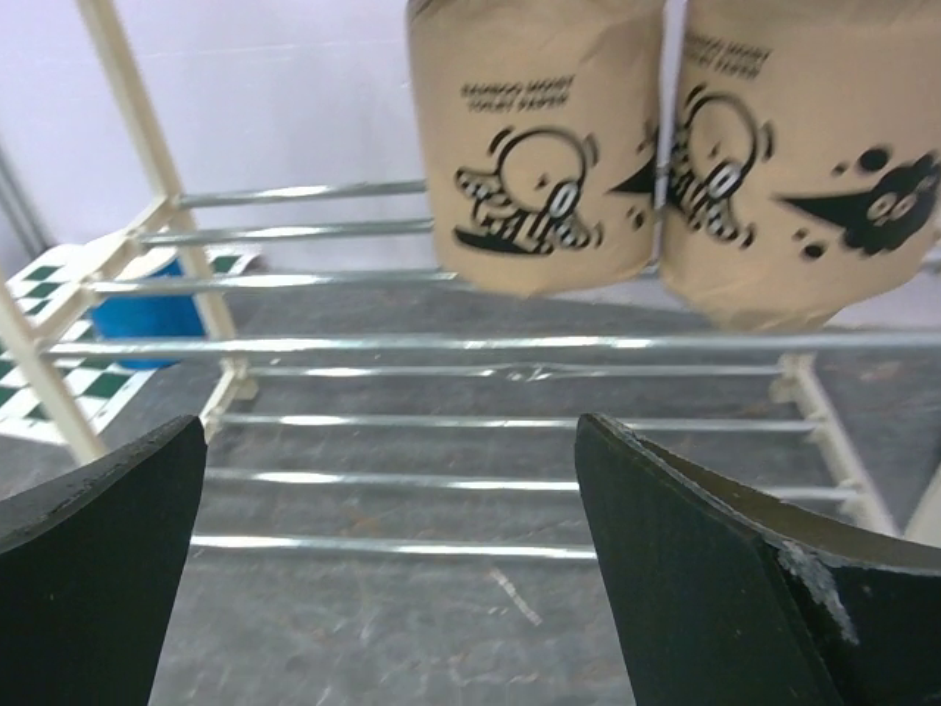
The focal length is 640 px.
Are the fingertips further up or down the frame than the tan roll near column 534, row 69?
down
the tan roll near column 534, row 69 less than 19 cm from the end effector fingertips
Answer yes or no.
yes
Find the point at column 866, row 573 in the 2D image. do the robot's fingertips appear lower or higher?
higher
